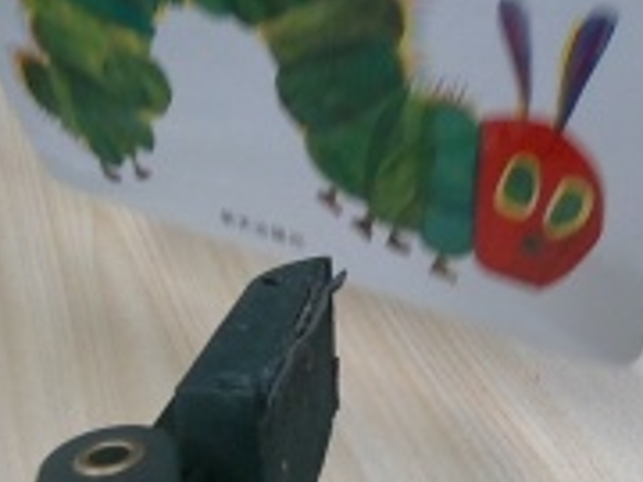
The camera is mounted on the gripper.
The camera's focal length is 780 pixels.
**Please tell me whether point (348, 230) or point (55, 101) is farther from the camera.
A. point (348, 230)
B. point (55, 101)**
B

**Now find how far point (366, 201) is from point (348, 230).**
0.013 m

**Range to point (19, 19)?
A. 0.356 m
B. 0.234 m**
B

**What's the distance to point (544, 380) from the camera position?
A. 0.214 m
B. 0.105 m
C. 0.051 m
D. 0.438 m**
A

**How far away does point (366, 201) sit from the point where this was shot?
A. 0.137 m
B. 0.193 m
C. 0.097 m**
B

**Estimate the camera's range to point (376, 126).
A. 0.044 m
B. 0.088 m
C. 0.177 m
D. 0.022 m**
C

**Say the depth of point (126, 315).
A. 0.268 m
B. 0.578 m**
A

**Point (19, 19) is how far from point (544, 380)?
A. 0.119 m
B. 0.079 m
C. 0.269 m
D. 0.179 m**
D

